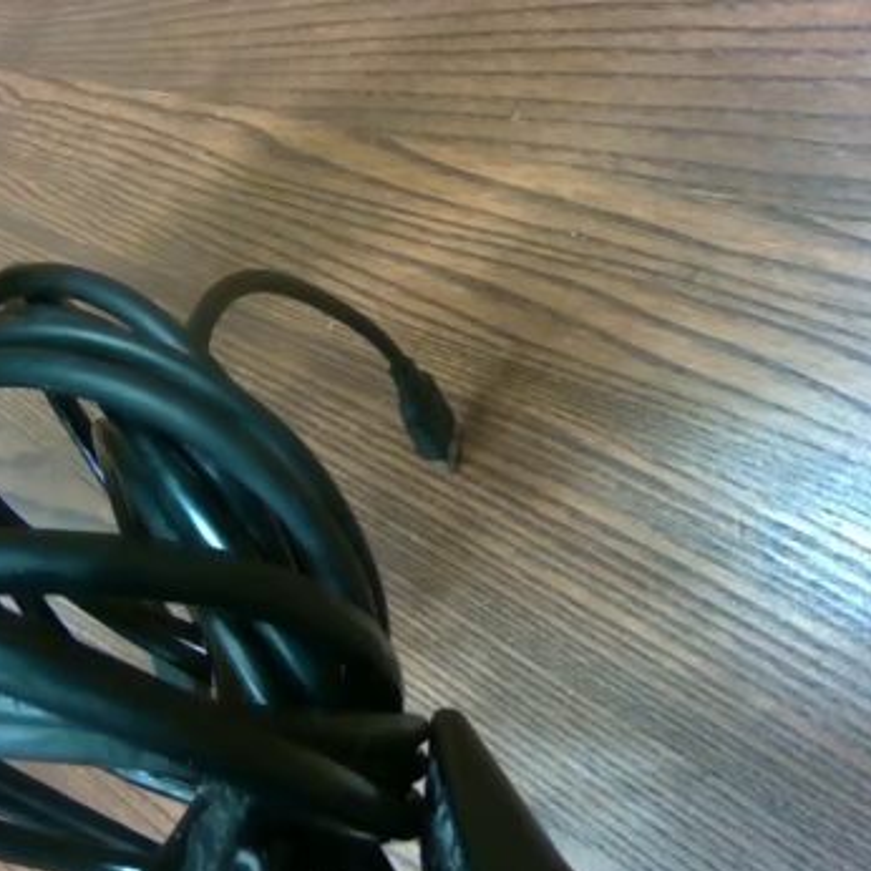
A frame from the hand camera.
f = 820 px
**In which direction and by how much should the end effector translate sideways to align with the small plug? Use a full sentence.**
The left/right gap between the gripper fingers and the small plug measures 12 millimeters to the right.

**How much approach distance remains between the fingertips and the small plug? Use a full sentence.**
Along the gripper's pointing direction, the small plug lies ahead of the fingertips by 149 millimeters.

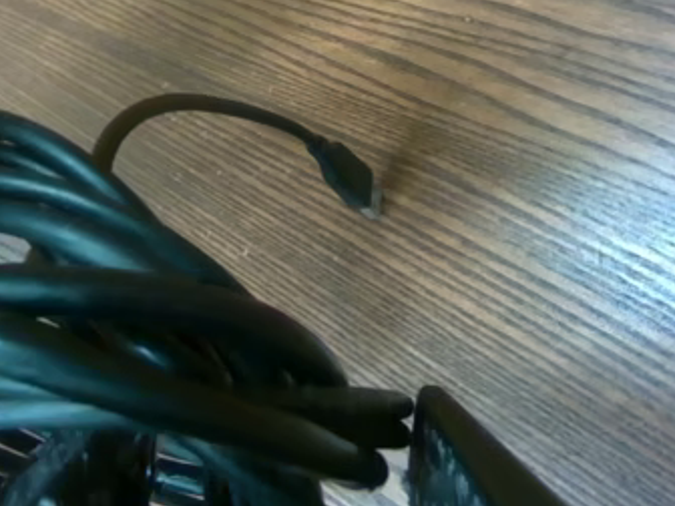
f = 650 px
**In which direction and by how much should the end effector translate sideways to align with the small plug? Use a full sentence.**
The left/right gap between the gripper fingers and the small plug measures 21 millimeters to the right.

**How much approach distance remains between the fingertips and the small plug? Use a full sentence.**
Along the gripper's pointing direction, the small plug lies ahead of the fingertips by 145 millimeters.

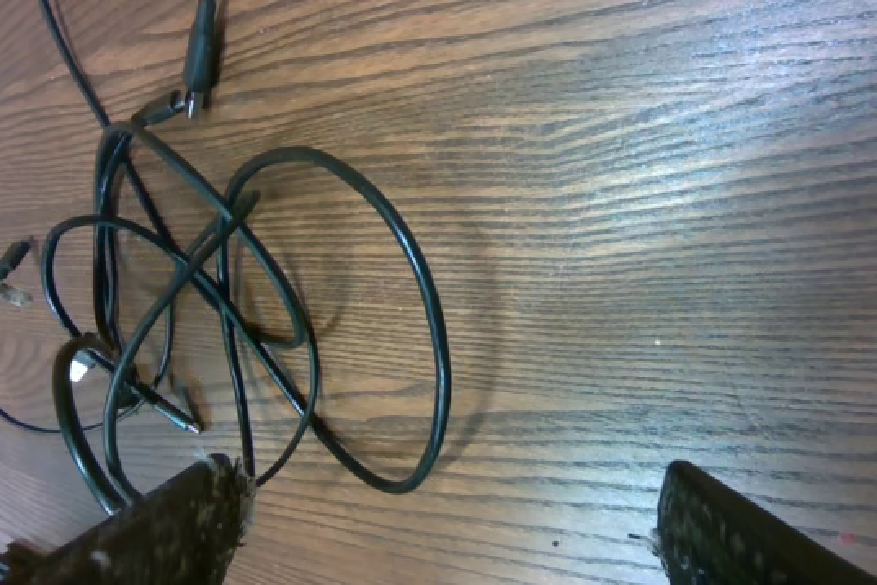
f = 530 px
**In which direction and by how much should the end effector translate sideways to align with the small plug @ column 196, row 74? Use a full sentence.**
The left/right gap between the gripper fingers and the small plug @ column 196, row 74 measures 114 millimeters to the left.

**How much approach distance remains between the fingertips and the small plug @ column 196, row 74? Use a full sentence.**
Along the gripper's pointing direction, the small plug @ column 196, row 74 lies ahead of the fingertips by 172 millimeters.

